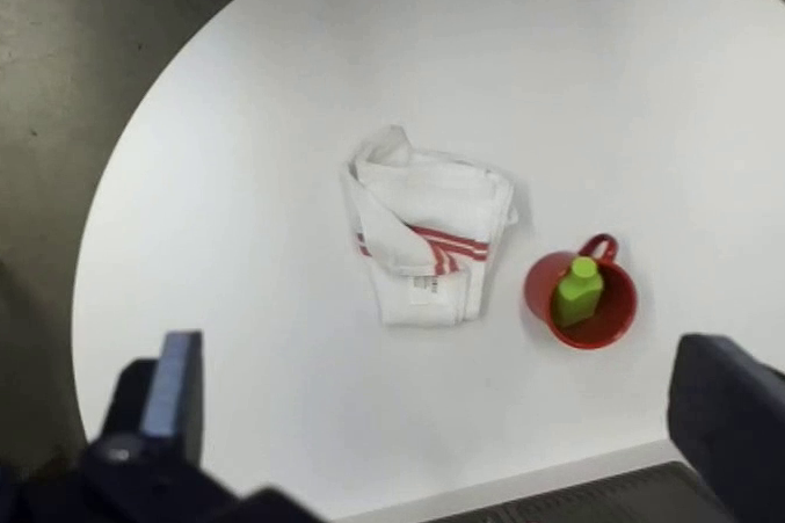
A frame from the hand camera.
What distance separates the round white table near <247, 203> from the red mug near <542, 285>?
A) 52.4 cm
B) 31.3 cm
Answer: B
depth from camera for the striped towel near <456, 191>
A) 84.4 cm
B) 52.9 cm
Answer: A
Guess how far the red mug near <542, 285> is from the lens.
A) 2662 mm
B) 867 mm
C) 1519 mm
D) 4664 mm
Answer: B
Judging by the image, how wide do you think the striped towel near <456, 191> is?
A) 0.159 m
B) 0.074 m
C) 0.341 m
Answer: A
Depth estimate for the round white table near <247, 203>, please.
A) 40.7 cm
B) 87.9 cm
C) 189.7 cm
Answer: B
